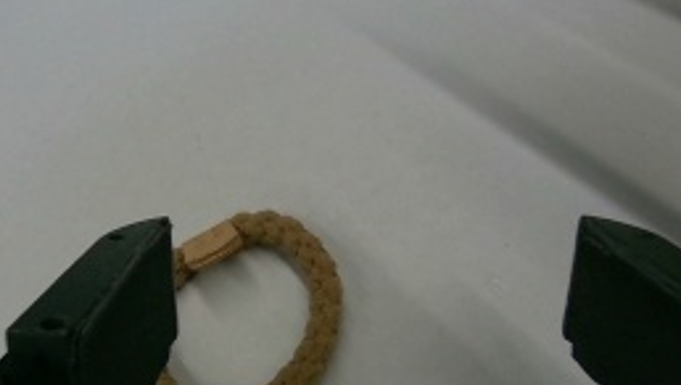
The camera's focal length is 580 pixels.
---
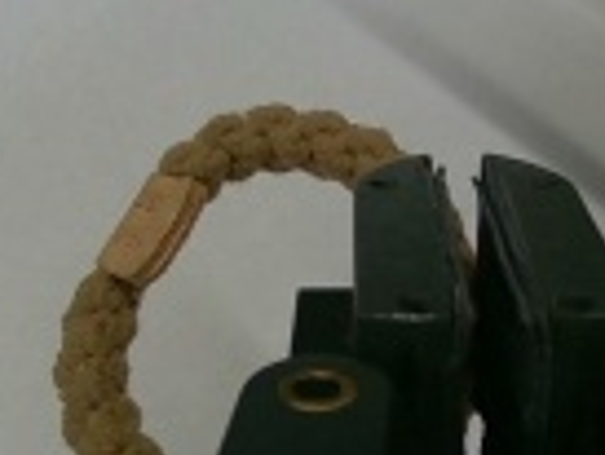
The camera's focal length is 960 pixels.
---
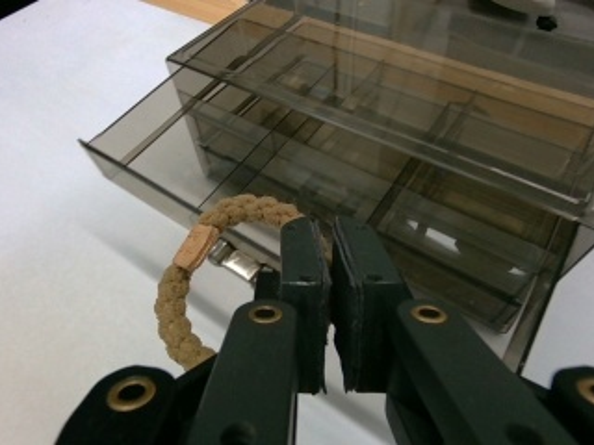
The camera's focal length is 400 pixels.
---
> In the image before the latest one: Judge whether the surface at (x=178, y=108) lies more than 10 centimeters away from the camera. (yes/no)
yes
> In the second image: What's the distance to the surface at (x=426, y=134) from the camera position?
22.7 centimeters
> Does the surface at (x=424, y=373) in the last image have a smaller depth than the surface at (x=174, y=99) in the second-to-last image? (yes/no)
yes
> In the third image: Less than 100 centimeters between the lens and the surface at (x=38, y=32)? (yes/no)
yes
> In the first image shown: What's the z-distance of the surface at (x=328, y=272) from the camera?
13.7 centimeters
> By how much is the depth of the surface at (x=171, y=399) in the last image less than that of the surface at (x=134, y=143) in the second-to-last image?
18.6 centimeters
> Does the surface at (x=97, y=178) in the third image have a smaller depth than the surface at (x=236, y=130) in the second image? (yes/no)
no
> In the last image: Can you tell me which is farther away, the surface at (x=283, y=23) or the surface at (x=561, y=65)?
the surface at (x=283, y=23)
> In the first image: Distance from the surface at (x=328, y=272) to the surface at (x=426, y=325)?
2.6 centimeters
